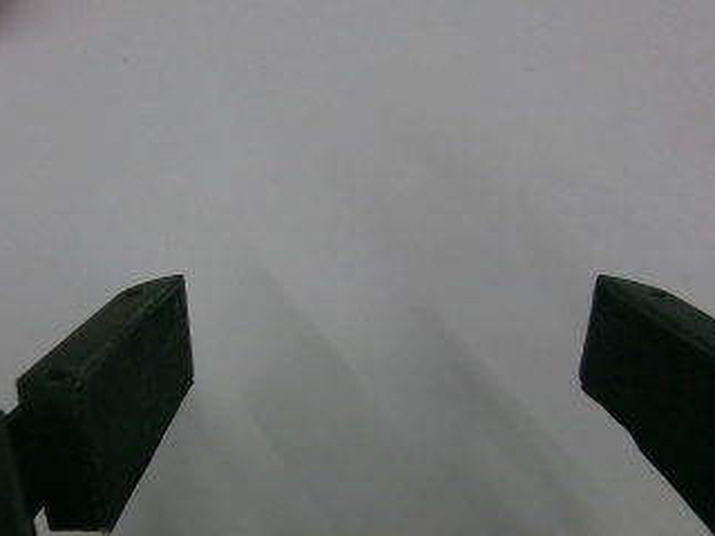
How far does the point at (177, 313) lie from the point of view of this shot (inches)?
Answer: Looks like 3.5 inches.
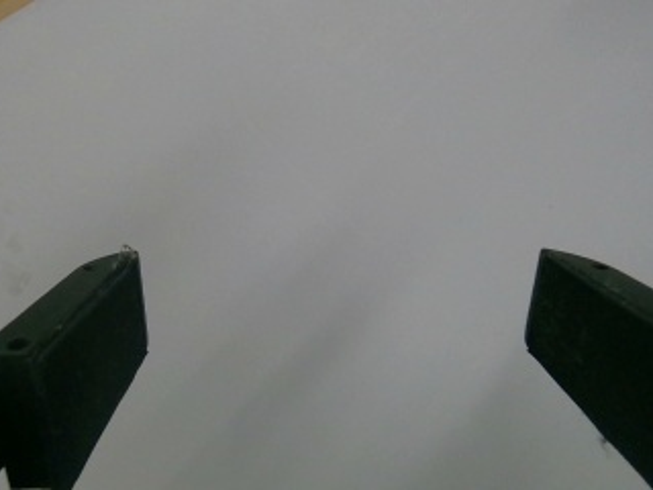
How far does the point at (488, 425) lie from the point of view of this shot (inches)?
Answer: Looks like 6.7 inches.
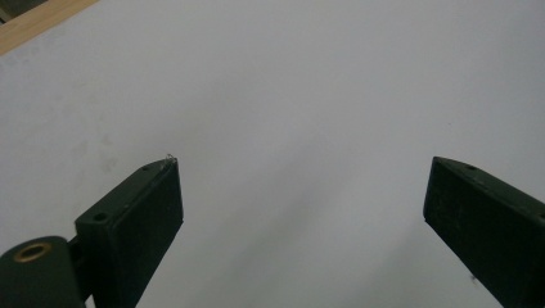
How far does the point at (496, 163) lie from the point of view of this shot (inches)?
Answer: Looks like 7.2 inches.
